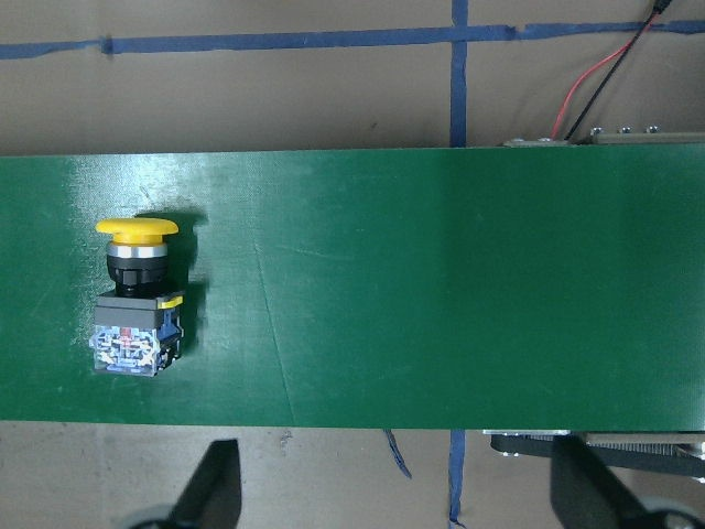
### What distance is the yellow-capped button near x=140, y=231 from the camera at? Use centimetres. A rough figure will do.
26 cm

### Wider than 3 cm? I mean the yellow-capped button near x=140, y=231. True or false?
false

